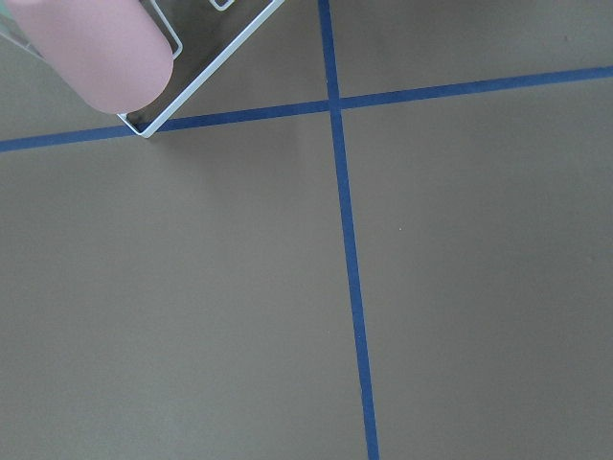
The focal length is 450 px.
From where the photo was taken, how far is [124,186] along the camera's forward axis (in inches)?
15.67

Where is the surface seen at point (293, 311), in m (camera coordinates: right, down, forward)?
(-0.012, 0.070, 0.395)

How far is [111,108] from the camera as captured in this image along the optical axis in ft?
1.059

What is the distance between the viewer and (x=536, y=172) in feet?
1.262

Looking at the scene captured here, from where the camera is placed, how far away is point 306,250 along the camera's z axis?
393 millimetres

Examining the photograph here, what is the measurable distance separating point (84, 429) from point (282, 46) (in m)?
0.386

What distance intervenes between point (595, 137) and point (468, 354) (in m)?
0.217

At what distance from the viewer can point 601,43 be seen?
0.381 metres

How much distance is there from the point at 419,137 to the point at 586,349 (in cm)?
23.5

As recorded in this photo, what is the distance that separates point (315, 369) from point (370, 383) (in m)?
0.050

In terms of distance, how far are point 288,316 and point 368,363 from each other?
81 millimetres

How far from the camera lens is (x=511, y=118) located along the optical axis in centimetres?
38.5

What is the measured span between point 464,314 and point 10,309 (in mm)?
407

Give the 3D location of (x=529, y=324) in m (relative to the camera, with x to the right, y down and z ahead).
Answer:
(0.193, 0.080, 0.387)

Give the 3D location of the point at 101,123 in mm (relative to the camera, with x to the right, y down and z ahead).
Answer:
(-184, -98, 398)

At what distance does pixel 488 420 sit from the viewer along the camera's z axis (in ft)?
1.278

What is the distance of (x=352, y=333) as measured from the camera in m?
0.393

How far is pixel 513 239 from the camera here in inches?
15.22
